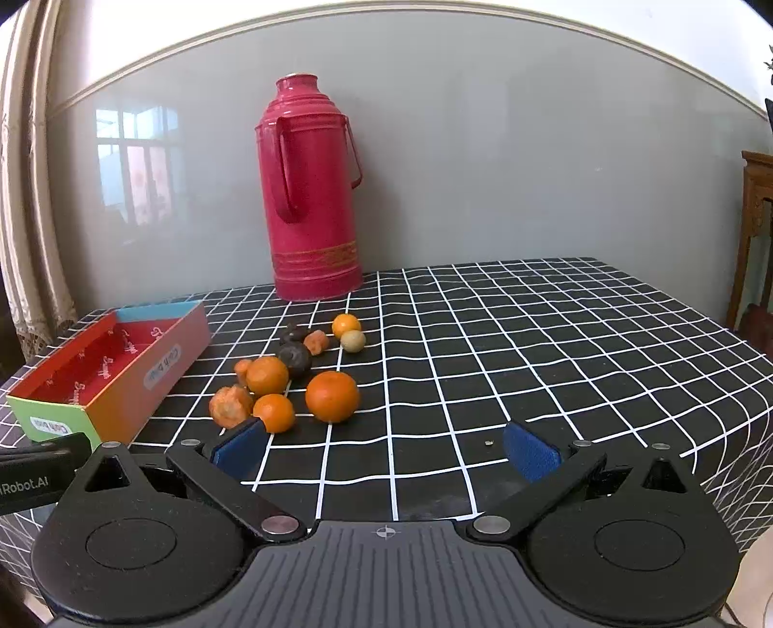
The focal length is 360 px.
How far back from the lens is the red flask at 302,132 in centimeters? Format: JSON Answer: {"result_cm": 43.7}
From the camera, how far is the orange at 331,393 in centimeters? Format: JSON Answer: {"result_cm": 26.2}
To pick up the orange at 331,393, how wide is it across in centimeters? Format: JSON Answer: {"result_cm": 4.1}
